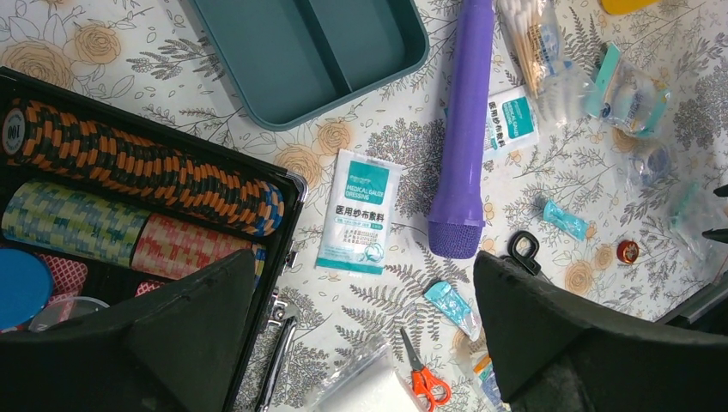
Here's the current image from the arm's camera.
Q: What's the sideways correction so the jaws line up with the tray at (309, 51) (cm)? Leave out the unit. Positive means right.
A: -4.3
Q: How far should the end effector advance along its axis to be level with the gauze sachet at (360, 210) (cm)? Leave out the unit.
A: 12.1
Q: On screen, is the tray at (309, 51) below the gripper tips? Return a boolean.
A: False
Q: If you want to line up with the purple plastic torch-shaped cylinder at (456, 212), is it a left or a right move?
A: right
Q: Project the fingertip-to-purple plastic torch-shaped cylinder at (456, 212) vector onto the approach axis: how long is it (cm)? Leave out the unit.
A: 11.1
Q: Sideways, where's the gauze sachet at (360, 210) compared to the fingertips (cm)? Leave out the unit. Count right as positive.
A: -0.3
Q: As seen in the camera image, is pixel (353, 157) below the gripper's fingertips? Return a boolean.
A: False
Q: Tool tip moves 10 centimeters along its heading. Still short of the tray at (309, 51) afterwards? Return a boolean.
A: True
